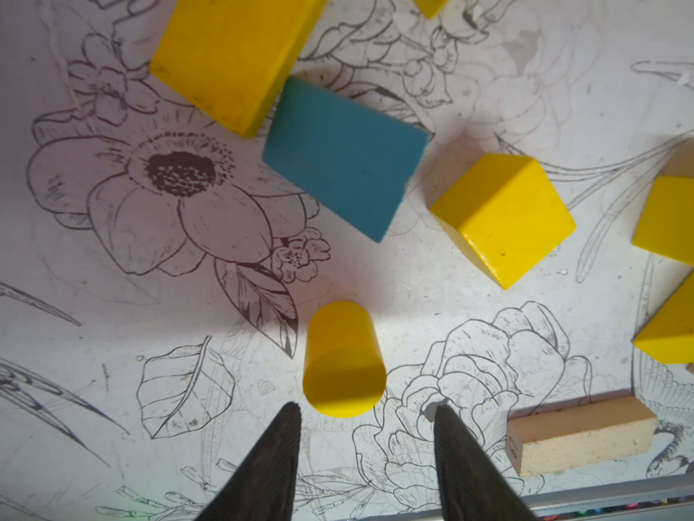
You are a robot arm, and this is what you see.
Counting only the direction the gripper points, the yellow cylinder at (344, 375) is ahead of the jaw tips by 0.4 in.
